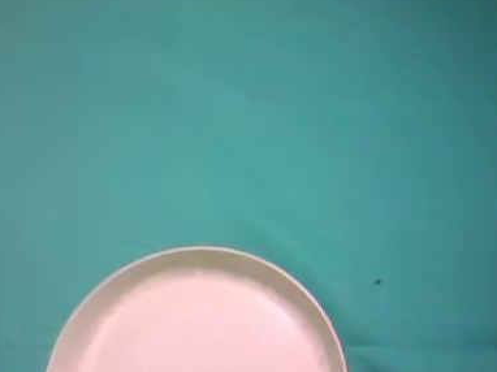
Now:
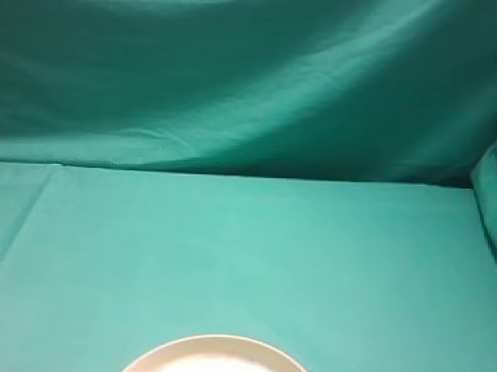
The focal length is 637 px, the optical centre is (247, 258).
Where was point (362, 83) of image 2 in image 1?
out of view
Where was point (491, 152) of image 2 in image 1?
out of view
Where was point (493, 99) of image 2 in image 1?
out of view
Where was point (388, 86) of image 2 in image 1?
out of view
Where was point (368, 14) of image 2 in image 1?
out of view
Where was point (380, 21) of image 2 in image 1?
out of view
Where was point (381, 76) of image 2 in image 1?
out of view
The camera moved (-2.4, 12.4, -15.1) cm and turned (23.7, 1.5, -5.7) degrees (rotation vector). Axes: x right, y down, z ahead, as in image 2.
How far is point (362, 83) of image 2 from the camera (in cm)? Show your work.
Match in image 1: out of view, so can't triangulate
Depth by eye: about 72.2 cm
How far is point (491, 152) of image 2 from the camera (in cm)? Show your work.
Match in image 1: out of view, so can't triangulate
Depth by eye: about 74.9 cm
